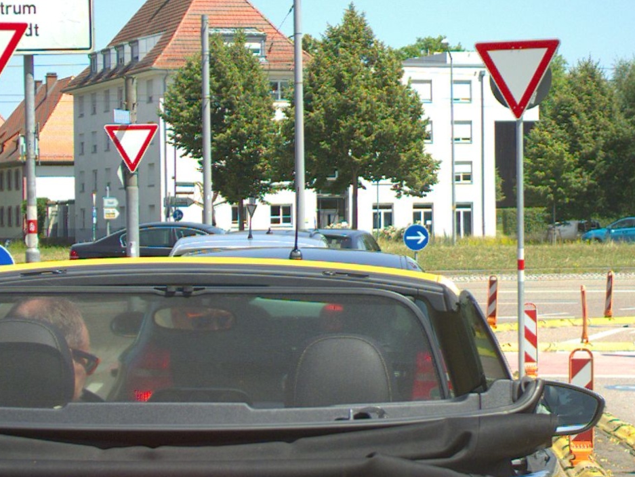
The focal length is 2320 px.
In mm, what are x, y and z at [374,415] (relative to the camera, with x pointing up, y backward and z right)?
(-352, -4647, 114)

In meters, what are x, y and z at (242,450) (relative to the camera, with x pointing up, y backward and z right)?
(-0.35, -3.82, -0.12)

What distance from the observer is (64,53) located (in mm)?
25569

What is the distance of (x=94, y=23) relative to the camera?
25594mm

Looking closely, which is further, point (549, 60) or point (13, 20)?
point (13, 20)

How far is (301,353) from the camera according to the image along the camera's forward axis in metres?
4.67

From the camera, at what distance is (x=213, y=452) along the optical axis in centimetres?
381

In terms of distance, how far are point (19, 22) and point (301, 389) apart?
2124 cm

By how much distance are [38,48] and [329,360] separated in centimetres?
1710

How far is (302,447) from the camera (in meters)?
4.54

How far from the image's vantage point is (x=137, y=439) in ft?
13.4

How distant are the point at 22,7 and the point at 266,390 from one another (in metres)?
21.2

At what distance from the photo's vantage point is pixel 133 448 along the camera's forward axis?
383 cm

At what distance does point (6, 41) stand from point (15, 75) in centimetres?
34

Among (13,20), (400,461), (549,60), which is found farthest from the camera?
(13,20)

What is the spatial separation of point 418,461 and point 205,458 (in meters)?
0.35

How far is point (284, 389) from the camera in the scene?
4.64m

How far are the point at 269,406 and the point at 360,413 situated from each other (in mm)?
184

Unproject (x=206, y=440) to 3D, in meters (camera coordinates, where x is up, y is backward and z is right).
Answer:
(-0.33, -3.85, -0.18)

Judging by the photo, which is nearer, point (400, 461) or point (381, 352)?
point (400, 461)

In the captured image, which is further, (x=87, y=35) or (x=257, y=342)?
(x=87, y=35)

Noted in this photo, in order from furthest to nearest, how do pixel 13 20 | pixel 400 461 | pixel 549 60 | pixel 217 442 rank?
pixel 13 20 > pixel 549 60 > pixel 217 442 > pixel 400 461

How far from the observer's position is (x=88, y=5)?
25.6 meters
